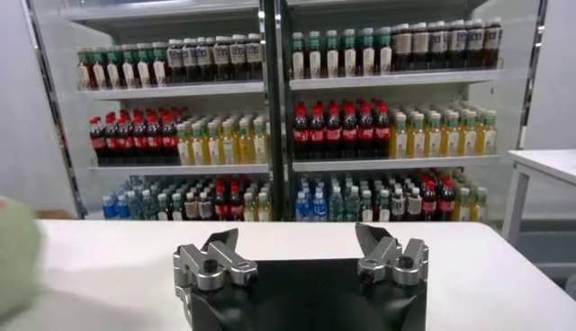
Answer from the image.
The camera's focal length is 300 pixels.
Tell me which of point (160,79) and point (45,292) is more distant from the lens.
point (160,79)
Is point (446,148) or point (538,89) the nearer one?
point (446,148)
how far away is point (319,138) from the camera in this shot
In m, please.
1.33
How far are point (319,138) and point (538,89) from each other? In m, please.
1.44
